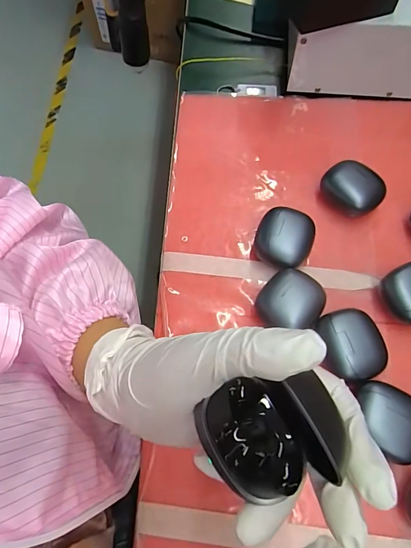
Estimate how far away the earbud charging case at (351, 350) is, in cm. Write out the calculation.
Opposite edges: (342, 309), (361, 381)
Actual size ≈ 6.1 cm
Apparent size = √((361 - 342)² + (381 - 309)²) = 74 px
Focal length ≈ 370 px
Depth = focal length × actual size / apparent size = 370 × 6.1 / 74 = 30.5 cm
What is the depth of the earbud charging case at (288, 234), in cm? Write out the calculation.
Opposite edges: (284, 207), (284, 269)
Actual size ≈ 5.7 cm
Apparent size = 269 - 207 = 62 px
Depth = focal length × actual size / apparent size = 370 × 5.7 / 62 = 34.0 cm
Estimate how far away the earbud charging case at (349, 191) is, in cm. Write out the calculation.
Opposite edges: (319, 188), (386, 188)
Actual size ≈ 6.5 cm
Apparent size = 386 - 319 = 67 px
Depth = focal length × actual size / apparent size = 370 × 6.5 / 67 = 35.9 cm
